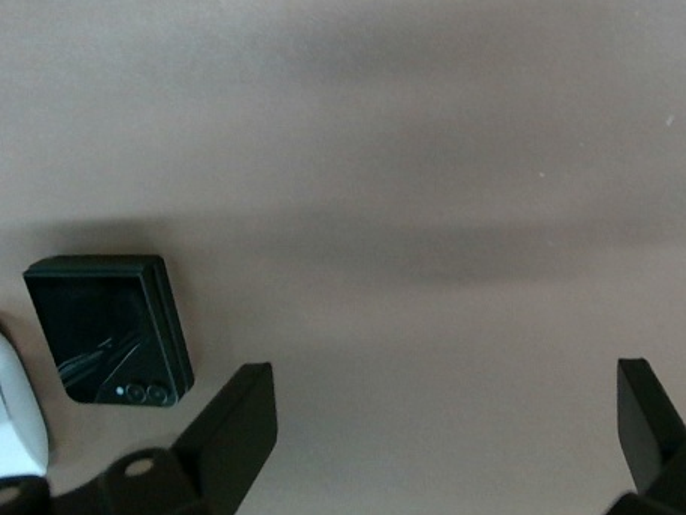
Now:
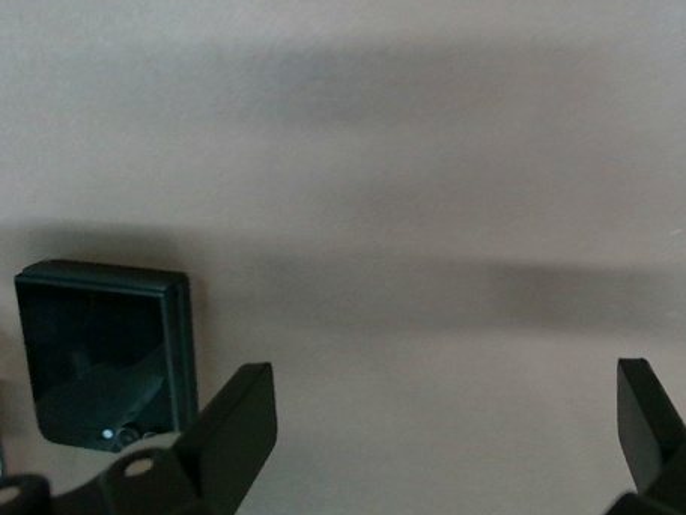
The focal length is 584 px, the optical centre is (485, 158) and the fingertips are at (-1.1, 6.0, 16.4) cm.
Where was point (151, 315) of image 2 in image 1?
[136, 293]
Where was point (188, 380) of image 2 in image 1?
[177, 342]
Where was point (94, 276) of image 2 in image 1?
[86, 265]
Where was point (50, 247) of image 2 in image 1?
[49, 246]
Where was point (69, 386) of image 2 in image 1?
[83, 358]
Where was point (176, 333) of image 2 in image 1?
[160, 306]
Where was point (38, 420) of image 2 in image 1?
[64, 387]
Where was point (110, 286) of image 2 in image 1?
[100, 273]
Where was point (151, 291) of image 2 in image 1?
[133, 272]
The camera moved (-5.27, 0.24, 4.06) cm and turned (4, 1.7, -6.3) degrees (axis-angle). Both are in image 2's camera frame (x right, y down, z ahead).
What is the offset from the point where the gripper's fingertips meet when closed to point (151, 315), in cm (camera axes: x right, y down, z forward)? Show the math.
In image 1: (136, 293)
Lens distortion: small
Without the rotation = (136, 293) rotated by (-4, -1.7, 6.3) degrees = (90, 298)
Disparity in x = 90 − 151 = -61 px
Pixels from centre = 90 − 485 = -395 px
Depth = (focal length × move right − pixels from centre × move ahead) ÷ disparity = (584 × (-5.27) − (-395) × 4.06) ÷ (-61) = (-3077.68 − (-1603.7)) ÷ (-61) = -1473.98 ÷ (-61) = 24.2 cm
Right of the camera ≈ -14.0 cm
Down from the camera ≈ 6.6 cm
From the fingertips = (right, down, depth) − fingertips = (-14.0, 6.6, 24.2) − (-1.1, 6.0, 16.4) = (-12.9, 0.6, 7.8) cm
Between the fingers? no
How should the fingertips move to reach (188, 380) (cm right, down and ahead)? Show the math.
In image 1: (177, 342)
Lens distortion: small
Without the rotation = (177, 342) rotated by (-4, -1.7, 6.3) degrees = (126, 354)
Disparity in x = 126 − 188 = -62 px
Pixels from centre = 126 − 485 = -359 px
Depth = (focal length × move right − pixels from centre × move ahead) ÷ disparity = (584 × (-5.27) − (-359) × 4.06) ÷ (-62) = (-3077.68 − (-1457.54)) ÷ (-62) = -1620.14 ÷ (-62) = 26.1 cm
Right of the camera = (x − centre x) × depth ÷ focal length = (188 − 485) × 26.1 ÷ 584 = -13.3 cm
Down from the camera = (y − centre y) × depth ÷ focal length = (380 − 158) × 26.1 ÷ 584 = 9.9 cm
From the fingertips = (right, down, depth) − fingertips = (-13.3, 9.9, 26.1) − (-1.1, 6.0, 16.4) = (-12.2, 3.9, 9.7) cm
Between the fingers? no
